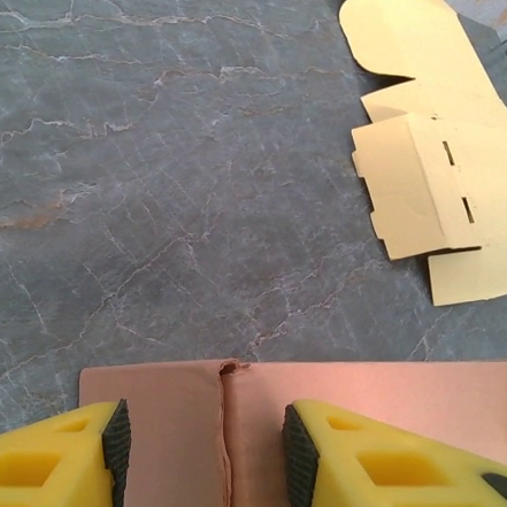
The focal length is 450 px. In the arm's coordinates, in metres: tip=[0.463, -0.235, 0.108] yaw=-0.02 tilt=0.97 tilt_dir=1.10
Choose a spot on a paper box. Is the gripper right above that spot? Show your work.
Paper box: pixel (206, 473)
Going straight down, the gripper lands at: (201, 423)
Gap right in the picture ≈ 0.003 m
Gap up in the picture ≈ -0.009 m
Picture right, in the arm's axes = (cos(yaw), sin(yaw)) = (cos(-0.02), sin(-0.02)) = (1.000, -0.020)
Picture up, in the arm's axes = (-sin(yaw), cos(yaw)) = (0.020, 1.000)
Move = gap right × picture right + gap up × picture up = 0.003 × (1.000, -0.020) + (-0.009) × (0.020, 1.000) = (0.003, -0.009) m
Target = tip + move = (0.463, -0.235) + (0.003, -0.009) = (0.466, -0.244) m
Length of the move = √(0.003² + (-0.009)²) = 0.009 m
Lined up (within 0.02 m)? 0.009 < 0.02, so yes
